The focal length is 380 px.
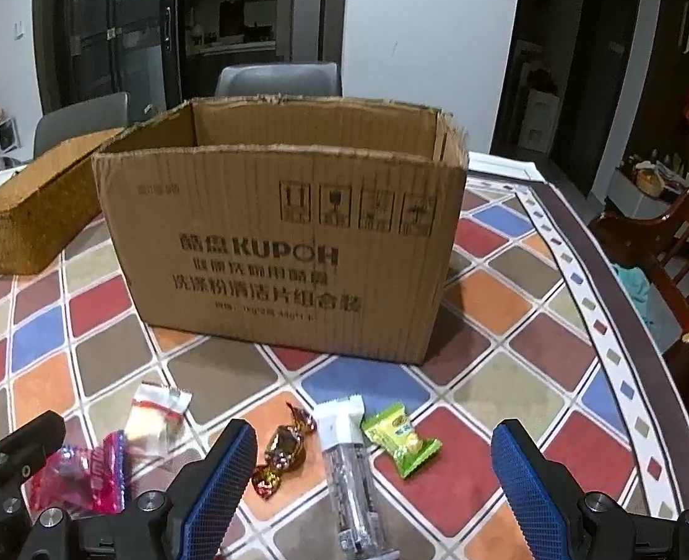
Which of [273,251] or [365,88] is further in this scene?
[365,88]

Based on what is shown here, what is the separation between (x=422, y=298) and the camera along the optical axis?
22.5 centimetres

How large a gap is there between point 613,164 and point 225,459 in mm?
2760

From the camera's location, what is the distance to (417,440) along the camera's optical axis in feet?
0.674

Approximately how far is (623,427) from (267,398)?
26.8 centimetres

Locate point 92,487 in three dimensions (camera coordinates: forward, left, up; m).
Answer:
(0.165, 0.154, -0.117)

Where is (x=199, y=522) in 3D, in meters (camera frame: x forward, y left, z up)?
(0.066, 0.033, -0.051)

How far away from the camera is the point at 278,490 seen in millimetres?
194

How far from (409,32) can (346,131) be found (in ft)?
3.754

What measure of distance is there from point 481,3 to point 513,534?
146.5 cm

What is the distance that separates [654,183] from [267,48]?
3118 millimetres

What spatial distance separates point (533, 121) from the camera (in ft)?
9.825

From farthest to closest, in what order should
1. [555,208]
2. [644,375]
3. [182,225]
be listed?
[555,208], [644,375], [182,225]

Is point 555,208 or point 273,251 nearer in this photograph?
point 273,251

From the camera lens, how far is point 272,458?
0.639 ft

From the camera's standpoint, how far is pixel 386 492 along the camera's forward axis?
0.194 meters

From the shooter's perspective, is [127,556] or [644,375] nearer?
[127,556]

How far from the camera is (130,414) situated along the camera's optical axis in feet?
0.711

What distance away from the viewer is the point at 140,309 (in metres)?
0.278

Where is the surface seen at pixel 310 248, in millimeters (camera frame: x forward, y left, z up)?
(215, 19, 18)

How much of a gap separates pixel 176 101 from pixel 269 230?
1.651m

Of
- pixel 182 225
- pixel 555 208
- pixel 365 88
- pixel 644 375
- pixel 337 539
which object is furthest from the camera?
pixel 365 88

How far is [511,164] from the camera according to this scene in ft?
2.092
